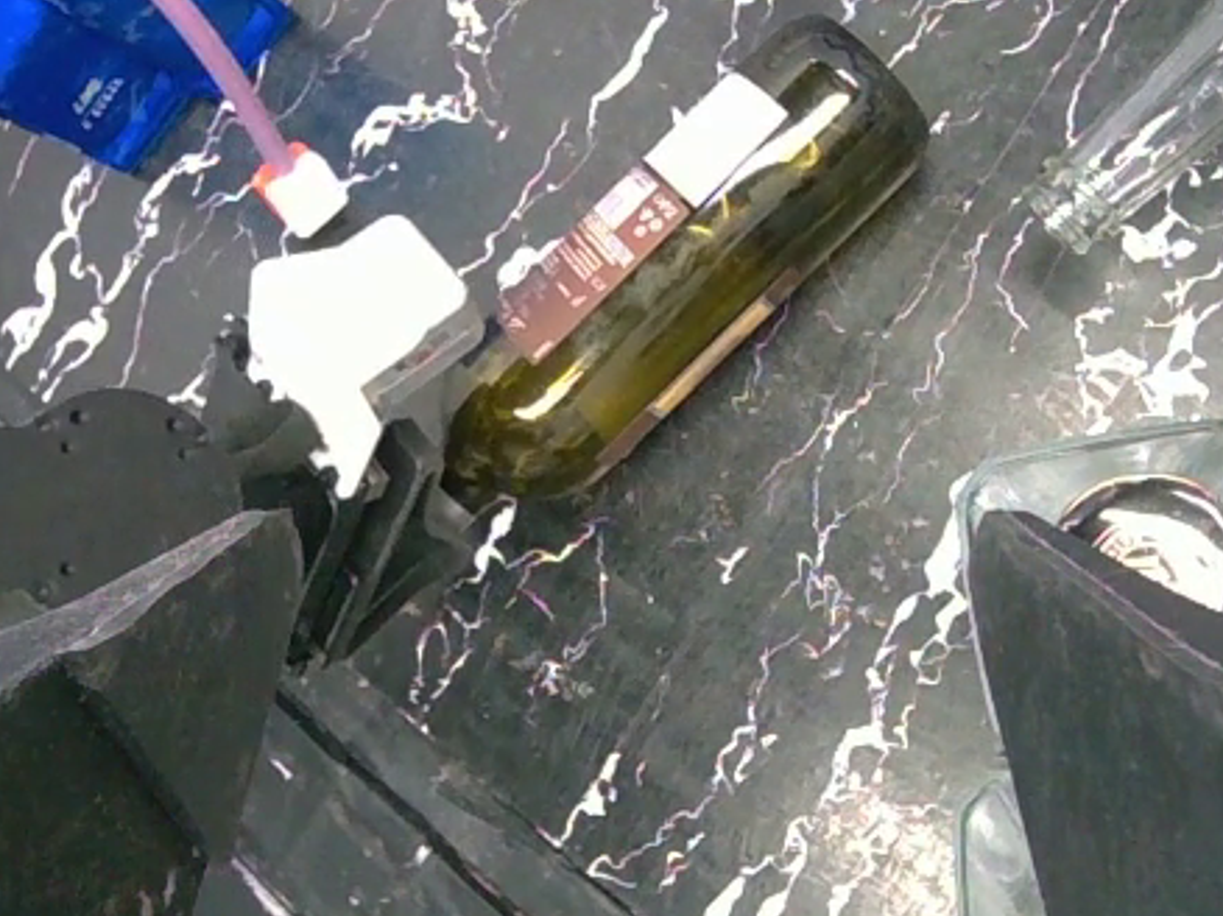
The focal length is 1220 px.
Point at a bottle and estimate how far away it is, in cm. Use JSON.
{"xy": [780, 163], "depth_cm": 41.6}
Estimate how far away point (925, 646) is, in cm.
44.2
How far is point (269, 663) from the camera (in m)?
0.138
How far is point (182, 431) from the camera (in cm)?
28.6
